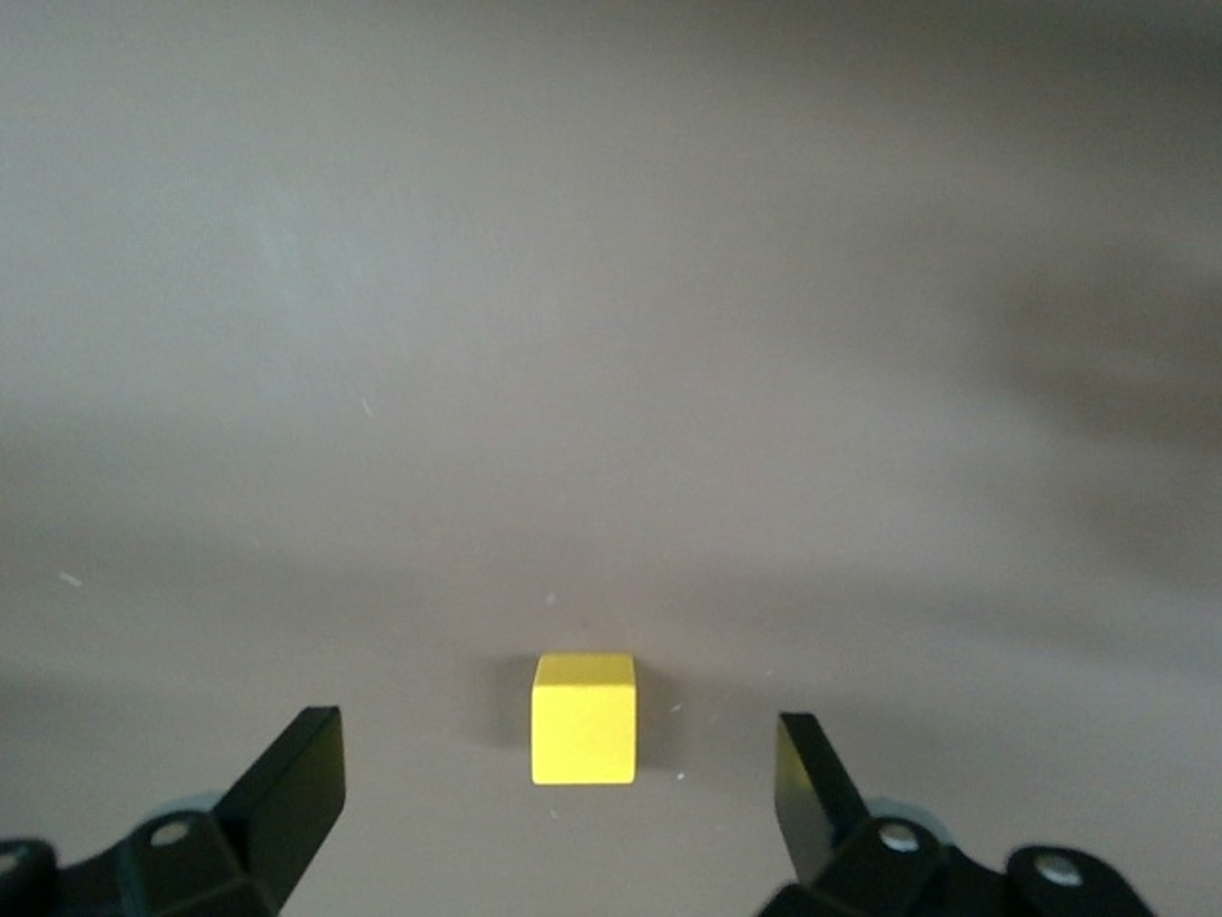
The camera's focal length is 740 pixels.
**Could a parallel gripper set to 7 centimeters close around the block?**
Yes.

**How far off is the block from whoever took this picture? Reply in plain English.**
Roughly 34.8 centimeters.

